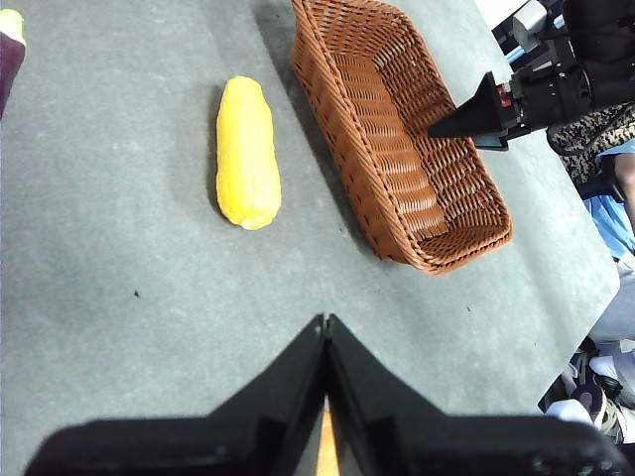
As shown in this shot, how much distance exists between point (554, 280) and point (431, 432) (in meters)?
0.67

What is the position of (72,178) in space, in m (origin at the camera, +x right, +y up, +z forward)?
(-0.154, 0.037, 0.277)

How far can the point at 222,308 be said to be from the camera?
0.31 meters

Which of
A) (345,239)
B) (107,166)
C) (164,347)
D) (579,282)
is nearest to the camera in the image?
(164,347)

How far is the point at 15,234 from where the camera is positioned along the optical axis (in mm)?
246

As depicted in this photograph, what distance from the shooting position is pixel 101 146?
29.6 centimetres

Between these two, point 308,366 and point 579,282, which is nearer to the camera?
point 308,366

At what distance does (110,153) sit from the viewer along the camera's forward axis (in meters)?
0.30

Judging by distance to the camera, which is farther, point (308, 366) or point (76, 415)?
point (76, 415)

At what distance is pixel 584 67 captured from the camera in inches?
14.22

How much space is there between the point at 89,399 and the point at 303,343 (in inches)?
7.30

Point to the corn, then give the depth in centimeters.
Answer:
(247, 151), 32.7 centimeters

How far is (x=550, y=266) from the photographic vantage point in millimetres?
653

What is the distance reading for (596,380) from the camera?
1.32m

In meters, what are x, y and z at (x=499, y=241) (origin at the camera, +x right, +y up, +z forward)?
(0.175, -0.003, 0.454)

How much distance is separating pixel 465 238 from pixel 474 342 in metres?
0.11

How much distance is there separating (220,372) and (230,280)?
0.06 m

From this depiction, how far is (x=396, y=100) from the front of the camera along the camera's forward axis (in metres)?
0.53
